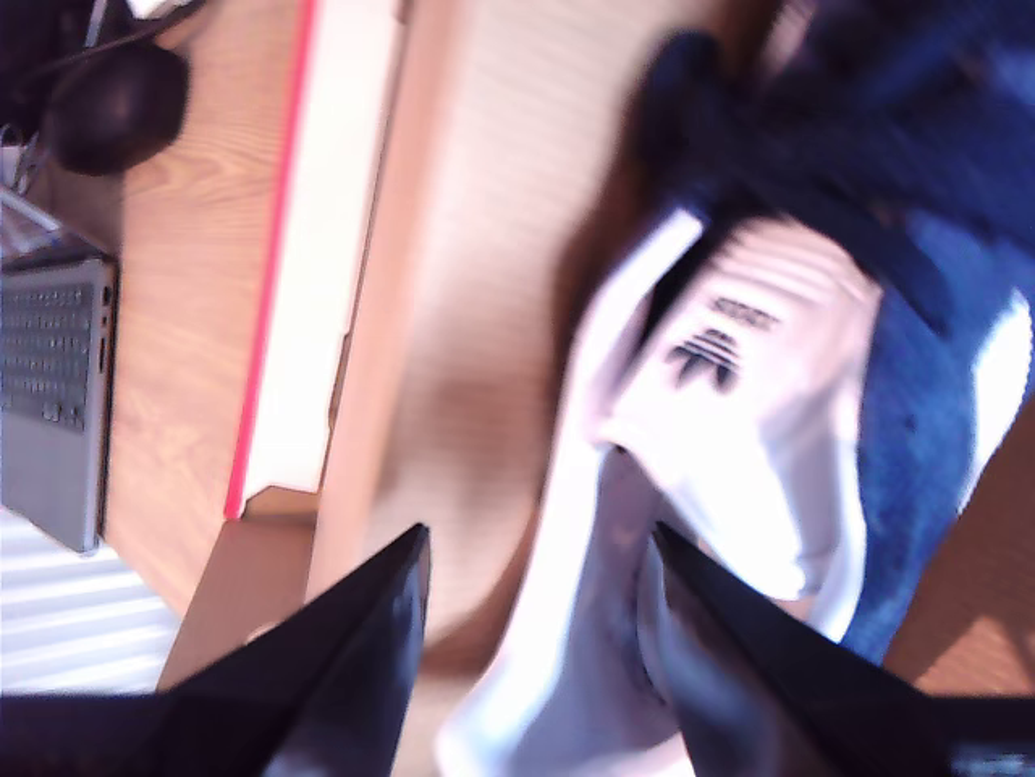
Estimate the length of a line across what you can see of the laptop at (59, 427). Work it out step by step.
Physical span ≈ 27.4 cm
Opposite edges: (59, 222), (59, 541)
Span in the image = 541 − 222 = 319 px
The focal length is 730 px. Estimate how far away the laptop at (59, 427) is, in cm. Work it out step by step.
Depth = focal length × physical span ÷ span in the image = 730 × 27.4 ÷ 319 = 62.7 cm
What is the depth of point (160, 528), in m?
0.51
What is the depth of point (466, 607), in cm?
17.0
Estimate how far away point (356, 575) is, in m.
0.11
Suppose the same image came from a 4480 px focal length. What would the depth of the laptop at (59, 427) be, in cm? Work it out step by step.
Depth = focal length × physical span ÷ span in the image = 4480 × 27.4 ÷ 319 = 384.8 cm
